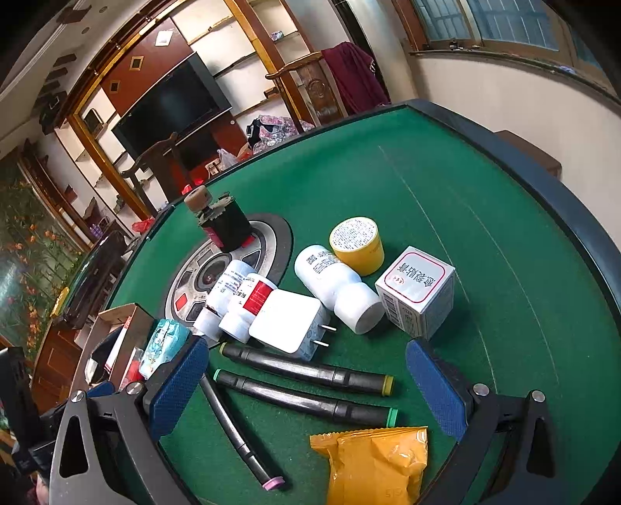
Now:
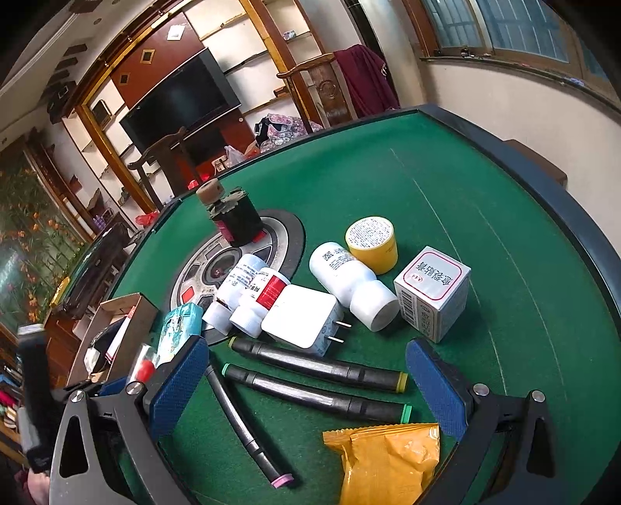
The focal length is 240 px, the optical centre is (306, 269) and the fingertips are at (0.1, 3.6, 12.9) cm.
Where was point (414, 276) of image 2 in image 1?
[395, 278]
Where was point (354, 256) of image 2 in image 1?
[338, 258]
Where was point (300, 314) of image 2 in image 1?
[286, 319]
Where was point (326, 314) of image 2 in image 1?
[310, 318]
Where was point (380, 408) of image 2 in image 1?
[366, 412]
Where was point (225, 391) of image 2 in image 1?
[217, 396]
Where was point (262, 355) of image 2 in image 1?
[251, 360]
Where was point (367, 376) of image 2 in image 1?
[353, 380]
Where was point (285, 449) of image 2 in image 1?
[276, 452]
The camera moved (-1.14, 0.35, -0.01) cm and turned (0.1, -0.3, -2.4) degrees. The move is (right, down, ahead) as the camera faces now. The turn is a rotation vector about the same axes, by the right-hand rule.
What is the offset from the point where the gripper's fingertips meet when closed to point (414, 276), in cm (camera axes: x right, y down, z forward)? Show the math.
Same point in image 1: (395, 278)
Lens distortion: too large to triangulate
Depth by eye: about 12.9 cm
Right of the camera: about 6.3 cm
Down from the camera: about 0.4 cm
Offset = (right, down, depth) - fingertips = (6.3, 0.4, 12.9) - (0.1, 3.6, 12.9) = (6.2, -3.2, 0.0) cm
Would closing now pinch that exact spot? no
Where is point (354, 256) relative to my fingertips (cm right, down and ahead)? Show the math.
Same point in image 1: (338, 258)
Lens distortion: small
Corrected for the turn = (338, 258) rotated by (-0.1, 0.3, 2.4) degrees = (340, 260)
Disparity in x = 340 - 354 = -14 px
Pixels from centre = 340 - 306 = 34 px
Depth = (focal length * move right - pixels from centre * move ahead) / disparity = (240 * (-1.14) - 34 * (-0.01)) / (-14) = (-273.6 - (-0.34)) / (-14) = -273.26 / (-14) = 19.5 cm
Right of the camera = (x - centre x) * depth / focal length = (354 - 306) * 19.5 / 240 = 3.9 cm
Down from the camera = (y - centre y) * depth / focal length = (256 - 269) * 19.5 / 240 = -1.1 cm
Offset = (right, down, depth) - fingertips = (3.9, -1.1, 19.5) - (0.1, 3.6, 12.9) = (3.8, -4.7, 6.6) cm
Would closing now pinch that exact spot? no
